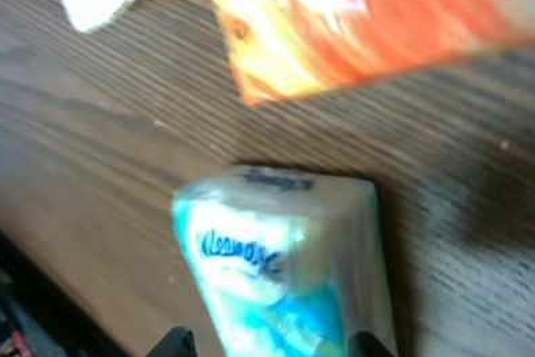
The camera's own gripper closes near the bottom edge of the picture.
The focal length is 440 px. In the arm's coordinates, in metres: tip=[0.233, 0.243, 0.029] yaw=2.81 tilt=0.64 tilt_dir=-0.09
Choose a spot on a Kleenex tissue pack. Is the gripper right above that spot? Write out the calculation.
Kleenex tissue pack: at (277, 226)
Where the gripper would land: (310, 320)
Error right in the picture: about -0.011 m
Error up in the picture: about 0.020 m
Picture right, in the arm's axes = (cos(yaw), sin(yaw)) = (cos(2.81), sin(2.81)) = (-0.946, 0.326)
Picture up, in the arm's axes = (-sin(yaw), cos(yaw)) = (-0.326, -0.946)
Move = error right * picture right + error up * picture up = -0.011 * (-0.946, 0.326) + 0.020 * (-0.326, -0.946) = (0.004, -0.023) m
New position = tip + move = (0.233, 0.243) + (0.004, -0.023) = (0.237, 0.220) m
Length of the move = sqrt(0.004^2 + (-0.023)^2) = 0.023 m
Lined up (within 0.02 m)? 0.023 >= 0.02, so no
